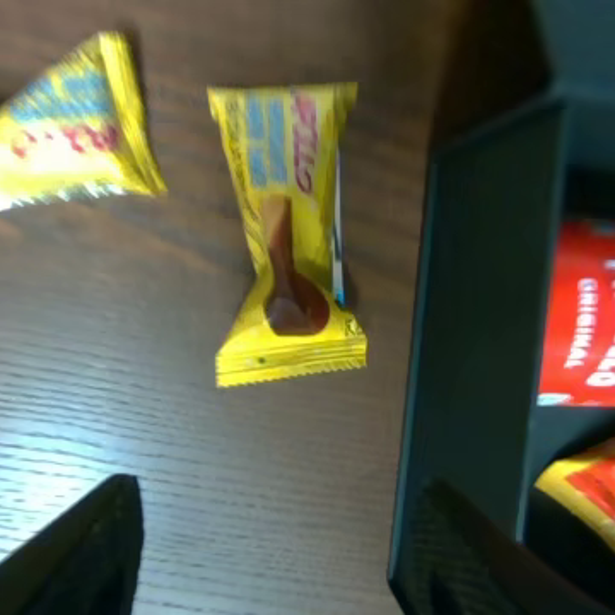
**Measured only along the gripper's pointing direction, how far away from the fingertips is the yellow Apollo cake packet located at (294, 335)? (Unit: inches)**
around 3.8 in

